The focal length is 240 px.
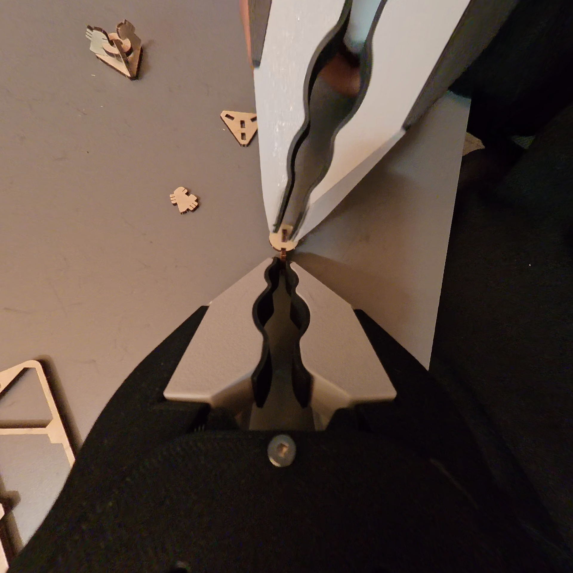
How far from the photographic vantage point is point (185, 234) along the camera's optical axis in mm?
148

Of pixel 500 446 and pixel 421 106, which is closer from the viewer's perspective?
pixel 421 106

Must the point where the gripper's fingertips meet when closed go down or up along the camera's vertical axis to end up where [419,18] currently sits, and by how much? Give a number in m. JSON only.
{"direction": "up", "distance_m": 0.075}

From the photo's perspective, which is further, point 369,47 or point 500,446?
point 500,446

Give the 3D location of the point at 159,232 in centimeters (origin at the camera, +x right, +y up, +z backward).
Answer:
(-7.7, 3.3, -14.6)

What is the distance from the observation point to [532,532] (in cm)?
13.0

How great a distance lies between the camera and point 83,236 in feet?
0.452

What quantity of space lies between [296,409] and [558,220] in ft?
0.678

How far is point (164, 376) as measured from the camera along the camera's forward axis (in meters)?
0.069

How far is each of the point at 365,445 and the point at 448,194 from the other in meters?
0.210

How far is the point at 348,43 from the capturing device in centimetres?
11.9

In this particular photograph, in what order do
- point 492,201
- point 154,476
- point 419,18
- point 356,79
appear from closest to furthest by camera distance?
point 154,476 → point 419,18 → point 356,79 → point 492,201

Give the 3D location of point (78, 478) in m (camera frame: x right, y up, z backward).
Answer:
(-0.042, -0.039, -0.049)

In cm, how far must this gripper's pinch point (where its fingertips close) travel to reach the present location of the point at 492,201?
17.4

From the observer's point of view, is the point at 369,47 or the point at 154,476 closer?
the point at 154,476

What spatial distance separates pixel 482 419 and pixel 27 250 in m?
0.279

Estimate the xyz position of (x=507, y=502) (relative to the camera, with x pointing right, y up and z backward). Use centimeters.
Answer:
(12.5, -12.2, -13.6)

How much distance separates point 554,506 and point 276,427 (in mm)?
146

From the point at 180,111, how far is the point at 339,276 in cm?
15.8

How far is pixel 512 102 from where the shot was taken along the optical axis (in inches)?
8.35

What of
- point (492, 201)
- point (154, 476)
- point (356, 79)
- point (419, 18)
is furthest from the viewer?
point (492, 201)

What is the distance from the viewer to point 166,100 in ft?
0.546

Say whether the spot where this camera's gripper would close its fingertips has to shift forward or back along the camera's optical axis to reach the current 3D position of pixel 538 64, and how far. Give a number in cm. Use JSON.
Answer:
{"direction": "forward", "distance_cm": 3.4}

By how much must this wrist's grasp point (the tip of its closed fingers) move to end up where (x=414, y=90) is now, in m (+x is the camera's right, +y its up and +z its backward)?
(0.047, 0.057, 0.065)

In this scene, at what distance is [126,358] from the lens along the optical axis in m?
0.128

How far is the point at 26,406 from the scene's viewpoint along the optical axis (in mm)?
116

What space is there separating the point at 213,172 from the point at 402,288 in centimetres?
15.1
